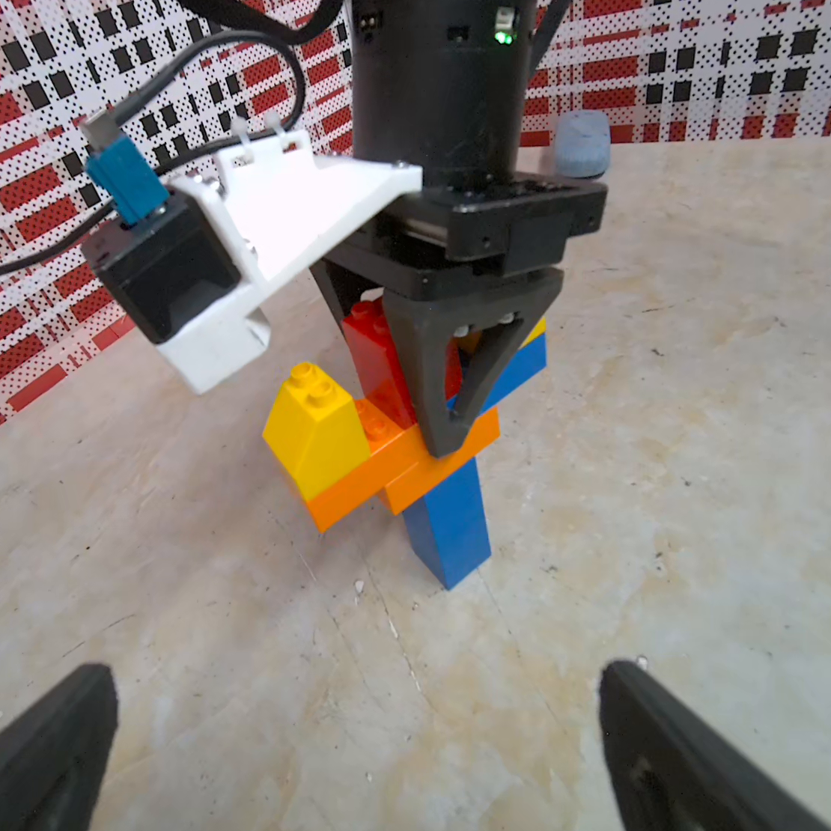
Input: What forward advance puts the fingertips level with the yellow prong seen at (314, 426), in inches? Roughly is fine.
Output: 3
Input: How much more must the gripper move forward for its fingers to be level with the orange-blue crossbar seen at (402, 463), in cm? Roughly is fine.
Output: 11
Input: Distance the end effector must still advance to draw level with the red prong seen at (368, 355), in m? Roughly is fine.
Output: 0.12
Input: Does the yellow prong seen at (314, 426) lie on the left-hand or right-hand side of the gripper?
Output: left
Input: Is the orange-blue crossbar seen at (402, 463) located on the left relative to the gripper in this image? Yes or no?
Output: No
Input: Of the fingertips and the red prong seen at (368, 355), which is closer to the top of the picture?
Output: The red prong seen at (368, 355)
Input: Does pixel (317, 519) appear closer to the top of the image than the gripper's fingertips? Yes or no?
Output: Yes
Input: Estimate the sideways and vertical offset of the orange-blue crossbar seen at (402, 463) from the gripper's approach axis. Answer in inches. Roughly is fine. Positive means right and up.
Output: 1, -1
